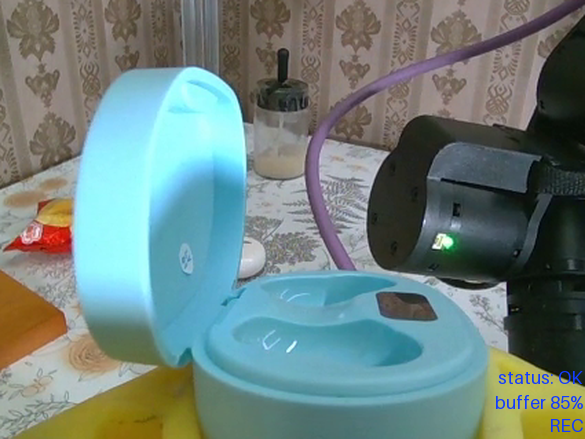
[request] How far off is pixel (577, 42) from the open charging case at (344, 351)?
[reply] 0.235 meters
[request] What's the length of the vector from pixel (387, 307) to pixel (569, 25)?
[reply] 0.681 meters
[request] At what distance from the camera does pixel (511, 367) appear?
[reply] 0.075 meters
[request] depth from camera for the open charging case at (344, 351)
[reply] 0.074 meters
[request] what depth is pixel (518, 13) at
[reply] 0.642 meters
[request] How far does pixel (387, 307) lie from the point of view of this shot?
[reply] 0.082 meters
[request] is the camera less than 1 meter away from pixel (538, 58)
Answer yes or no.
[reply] Yes
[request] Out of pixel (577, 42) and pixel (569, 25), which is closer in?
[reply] Pixel (577, 42)
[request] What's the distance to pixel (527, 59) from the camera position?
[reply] 0.660 meters
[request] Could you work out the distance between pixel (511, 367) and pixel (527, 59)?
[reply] 0.685 meters
